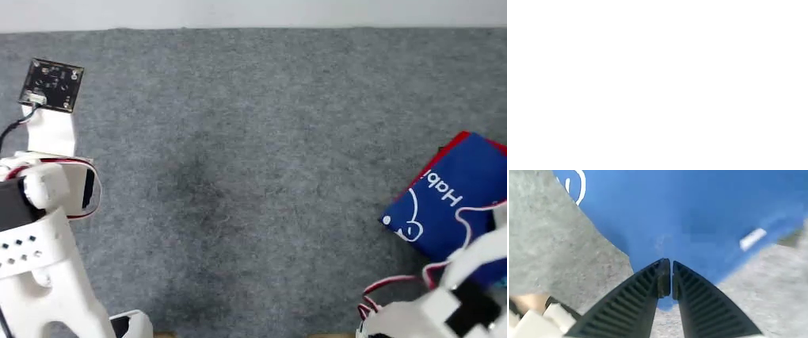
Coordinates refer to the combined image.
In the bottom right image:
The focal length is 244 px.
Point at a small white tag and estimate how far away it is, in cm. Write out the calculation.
Location: (753, 237)
Endpoints: (740, 247), (763, 229)
Size in the image = sqrt((763 - 740)^2 + (247 - 229)^2) = 29 px
Physical size: about 1.6 cm
Depth = focal length * physical size / size in the image = 244 * 1.6 / 29 = 13.5 cm
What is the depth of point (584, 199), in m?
0.157
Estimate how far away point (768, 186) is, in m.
0.140
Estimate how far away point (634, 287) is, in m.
0.107
